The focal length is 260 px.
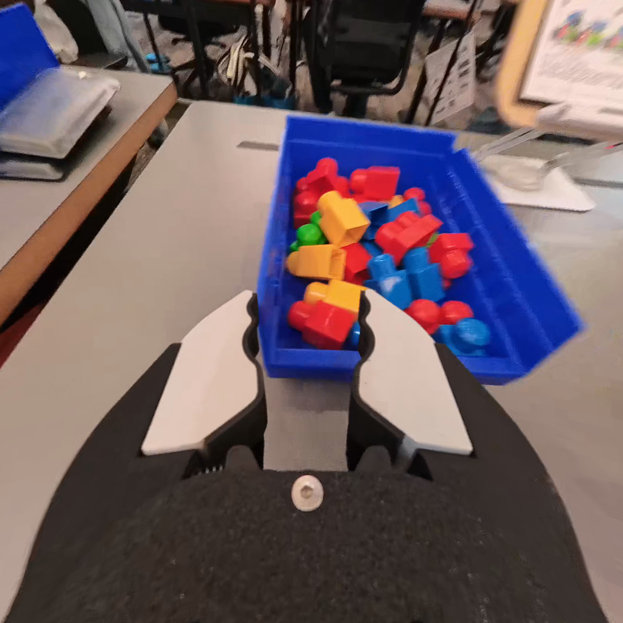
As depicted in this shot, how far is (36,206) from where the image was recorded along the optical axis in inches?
11.45

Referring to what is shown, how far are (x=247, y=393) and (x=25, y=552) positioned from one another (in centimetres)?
21.9

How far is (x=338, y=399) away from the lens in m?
0.23

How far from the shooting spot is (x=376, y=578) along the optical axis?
40mm

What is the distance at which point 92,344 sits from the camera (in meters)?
0.24

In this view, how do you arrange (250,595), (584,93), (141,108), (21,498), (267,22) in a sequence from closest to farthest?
(250,595) < (21,498) < (584,93) < (141,108) < (267,22)

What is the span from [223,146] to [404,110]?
2.80 meters

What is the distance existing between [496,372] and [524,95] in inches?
13.43

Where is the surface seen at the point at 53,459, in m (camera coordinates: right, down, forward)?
(-0.185, 0.106, 0.188)

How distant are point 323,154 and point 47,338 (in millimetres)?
357

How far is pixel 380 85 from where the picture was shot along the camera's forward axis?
5.252 ft

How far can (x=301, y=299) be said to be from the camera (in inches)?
11.26

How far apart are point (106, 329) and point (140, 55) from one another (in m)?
1.13

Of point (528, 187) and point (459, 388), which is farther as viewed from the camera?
point (528, 187)

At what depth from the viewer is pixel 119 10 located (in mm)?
772

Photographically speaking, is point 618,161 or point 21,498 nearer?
point 21,498

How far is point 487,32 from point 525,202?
213.49 inches

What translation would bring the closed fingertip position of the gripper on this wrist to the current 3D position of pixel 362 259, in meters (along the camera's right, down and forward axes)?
(0.056, -0.046, 0.138)

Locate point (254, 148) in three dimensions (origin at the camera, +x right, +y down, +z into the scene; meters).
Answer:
(-0.101, -0.287, 0.461)

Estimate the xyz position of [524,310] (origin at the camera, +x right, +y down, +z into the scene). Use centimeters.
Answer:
(16.9, -0.1, 20.7)

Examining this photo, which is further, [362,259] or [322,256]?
[362,259]

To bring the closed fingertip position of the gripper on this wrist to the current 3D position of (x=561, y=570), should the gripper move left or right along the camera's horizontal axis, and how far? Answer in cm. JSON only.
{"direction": "right", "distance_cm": 4.2}

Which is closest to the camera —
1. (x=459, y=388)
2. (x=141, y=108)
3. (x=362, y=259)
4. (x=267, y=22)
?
(x=459, y=388)

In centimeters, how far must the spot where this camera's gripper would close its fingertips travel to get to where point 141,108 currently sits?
53.6

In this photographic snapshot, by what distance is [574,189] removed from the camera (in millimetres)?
478

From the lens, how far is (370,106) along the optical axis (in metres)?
2.51

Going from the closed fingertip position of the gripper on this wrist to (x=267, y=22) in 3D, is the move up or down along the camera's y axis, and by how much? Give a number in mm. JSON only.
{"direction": "up", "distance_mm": 1990}
